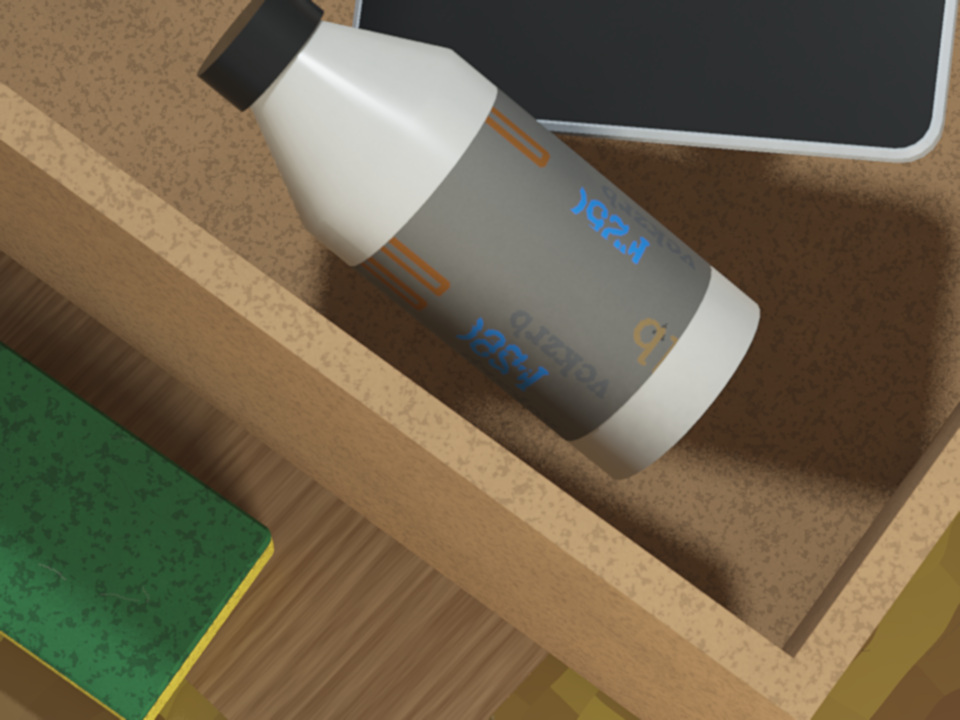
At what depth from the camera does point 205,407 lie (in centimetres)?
93.3

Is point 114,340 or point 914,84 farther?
point 114,340

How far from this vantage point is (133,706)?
891 mm

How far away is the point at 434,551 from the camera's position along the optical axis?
2.942 feet

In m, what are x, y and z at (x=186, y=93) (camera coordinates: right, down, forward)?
(-0.081, -0.073, 0.947)

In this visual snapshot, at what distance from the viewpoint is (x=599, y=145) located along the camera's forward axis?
0.947 metres

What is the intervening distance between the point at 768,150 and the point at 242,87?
0.406 ft

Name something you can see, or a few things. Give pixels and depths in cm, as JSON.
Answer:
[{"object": "bottle", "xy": [488, 230], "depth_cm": 77.3}]

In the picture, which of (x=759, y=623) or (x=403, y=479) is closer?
(x=403, y=479)

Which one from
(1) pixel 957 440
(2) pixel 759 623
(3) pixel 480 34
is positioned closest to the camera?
(1) pixel 957 440

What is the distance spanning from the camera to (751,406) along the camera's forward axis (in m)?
0.934

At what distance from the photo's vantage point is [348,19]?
95.3 centimetres

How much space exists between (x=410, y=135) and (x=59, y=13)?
214mm

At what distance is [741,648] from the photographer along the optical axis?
75.3 centimetres

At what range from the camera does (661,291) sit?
785 mm

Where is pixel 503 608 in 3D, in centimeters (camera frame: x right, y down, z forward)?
(0.6, 6.5, 90.6)

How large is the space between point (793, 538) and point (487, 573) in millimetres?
102

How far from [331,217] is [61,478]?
16.0 centimetres
